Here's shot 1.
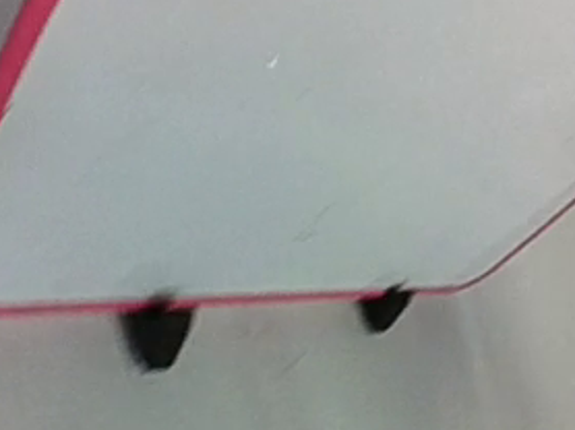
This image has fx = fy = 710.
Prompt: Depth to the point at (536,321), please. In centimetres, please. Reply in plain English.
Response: The point at (536,321) sits about 60.0 cm away.

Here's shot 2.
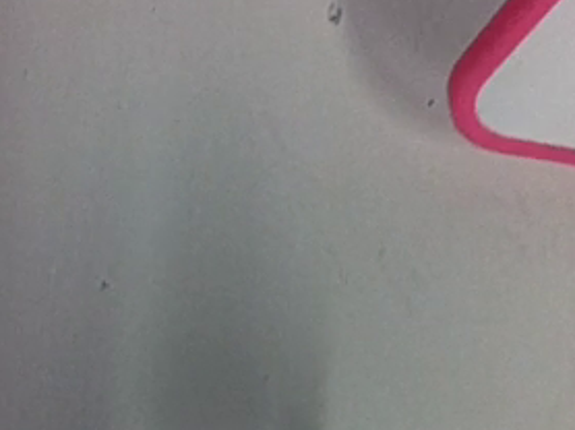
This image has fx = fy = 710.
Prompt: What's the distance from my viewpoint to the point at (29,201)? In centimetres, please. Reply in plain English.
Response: It's about 14.7 cm away.

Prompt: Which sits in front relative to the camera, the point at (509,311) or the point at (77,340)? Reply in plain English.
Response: Pretty sure it's the point at (77,340).

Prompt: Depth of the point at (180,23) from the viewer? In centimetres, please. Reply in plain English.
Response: It's about 16.6 cm away.

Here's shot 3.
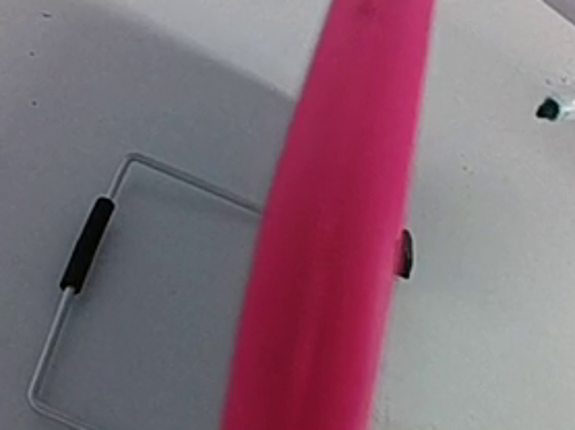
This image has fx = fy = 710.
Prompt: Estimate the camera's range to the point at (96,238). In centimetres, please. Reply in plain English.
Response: The depth is 34.1 cm.

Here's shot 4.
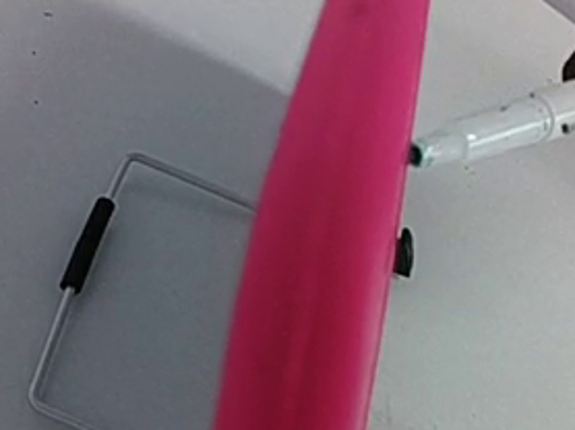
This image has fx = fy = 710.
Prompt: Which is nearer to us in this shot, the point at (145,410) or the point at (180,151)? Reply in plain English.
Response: I'd say the point at (145,410).

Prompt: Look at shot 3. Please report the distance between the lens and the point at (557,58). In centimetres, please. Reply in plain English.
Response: That's 64.9 cm.

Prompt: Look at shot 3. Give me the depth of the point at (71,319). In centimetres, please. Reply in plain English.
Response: About 32.1 cm from the camera.

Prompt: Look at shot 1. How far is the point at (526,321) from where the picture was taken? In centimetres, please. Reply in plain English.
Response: Depth: 58.8 cm.

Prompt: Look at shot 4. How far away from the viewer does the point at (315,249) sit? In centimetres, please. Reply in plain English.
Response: Depth: 7.1 cm.

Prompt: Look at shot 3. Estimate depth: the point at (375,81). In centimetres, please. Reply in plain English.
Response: It's 7.6 cm away.

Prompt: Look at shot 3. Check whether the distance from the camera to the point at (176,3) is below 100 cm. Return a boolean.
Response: True

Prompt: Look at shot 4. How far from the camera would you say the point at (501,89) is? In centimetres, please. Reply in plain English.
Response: I'd say 57.0 cm.

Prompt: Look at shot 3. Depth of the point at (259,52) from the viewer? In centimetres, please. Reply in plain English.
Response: Roughly 48.8 cm.

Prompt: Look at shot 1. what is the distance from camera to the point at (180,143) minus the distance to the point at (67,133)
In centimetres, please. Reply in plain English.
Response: Something like 2.7 cm.

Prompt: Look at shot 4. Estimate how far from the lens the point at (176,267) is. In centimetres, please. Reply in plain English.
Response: Maybe 35.8 cm.

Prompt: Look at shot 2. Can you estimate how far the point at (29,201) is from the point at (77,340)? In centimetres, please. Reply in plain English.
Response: It comes to 3.2 cm.

